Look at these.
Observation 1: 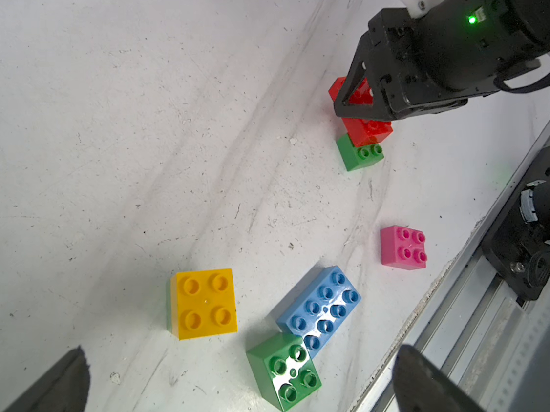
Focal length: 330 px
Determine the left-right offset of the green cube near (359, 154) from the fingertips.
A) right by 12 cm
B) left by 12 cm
A) right by 12 cm

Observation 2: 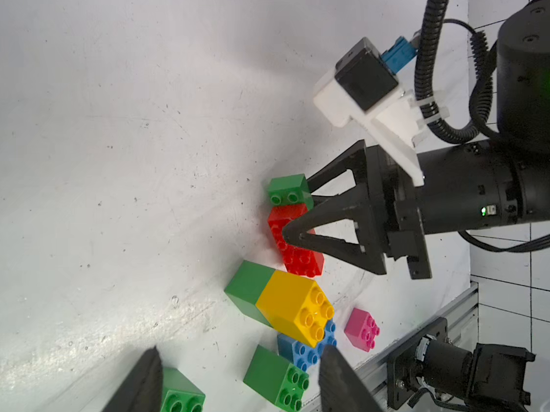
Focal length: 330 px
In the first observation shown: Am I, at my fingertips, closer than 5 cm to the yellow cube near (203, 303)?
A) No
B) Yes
A) No

